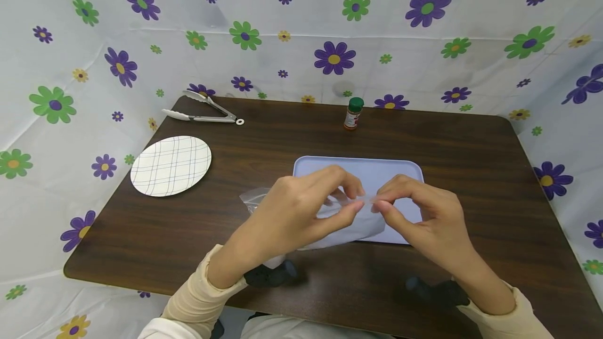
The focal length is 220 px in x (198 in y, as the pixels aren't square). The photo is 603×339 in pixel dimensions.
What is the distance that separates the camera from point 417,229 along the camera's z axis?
204 millimetres

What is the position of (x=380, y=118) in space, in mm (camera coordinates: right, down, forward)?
(235, -172, 654)

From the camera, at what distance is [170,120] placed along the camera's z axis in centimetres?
66.2

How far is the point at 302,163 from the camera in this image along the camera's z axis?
519 millimetres

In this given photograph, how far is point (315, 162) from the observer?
0.513 meters

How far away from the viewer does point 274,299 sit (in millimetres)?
406

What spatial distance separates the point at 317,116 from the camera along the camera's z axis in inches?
26.27

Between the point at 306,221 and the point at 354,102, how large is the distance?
44.0 cm

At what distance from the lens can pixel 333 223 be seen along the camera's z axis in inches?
7.81

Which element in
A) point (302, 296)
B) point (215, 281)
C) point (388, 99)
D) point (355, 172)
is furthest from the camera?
point (388, 99)

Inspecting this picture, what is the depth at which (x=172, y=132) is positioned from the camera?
0.632 meters

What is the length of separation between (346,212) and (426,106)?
0.595 meters

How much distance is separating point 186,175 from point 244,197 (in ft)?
1.148

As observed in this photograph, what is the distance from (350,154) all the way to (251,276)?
0.418m

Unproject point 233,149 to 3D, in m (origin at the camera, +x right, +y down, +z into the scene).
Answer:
(-0.184, -0.061, 0.585)

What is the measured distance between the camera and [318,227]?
19.6 cm

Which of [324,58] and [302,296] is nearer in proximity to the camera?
[302,296]

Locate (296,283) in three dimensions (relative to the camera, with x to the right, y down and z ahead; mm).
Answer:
(-11, 240, 416)

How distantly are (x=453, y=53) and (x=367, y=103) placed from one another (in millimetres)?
230

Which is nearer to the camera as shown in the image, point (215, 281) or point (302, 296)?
point (215, 281)

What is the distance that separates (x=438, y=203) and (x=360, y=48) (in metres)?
0.459

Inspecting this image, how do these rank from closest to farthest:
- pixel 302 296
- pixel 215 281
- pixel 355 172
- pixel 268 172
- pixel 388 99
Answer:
1. pixel 215 281
2. pixel 302 296
3. pixel 355 172
4. pixel 268 172
5. pixel 388 99

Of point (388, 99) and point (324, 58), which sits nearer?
point (324, 58)
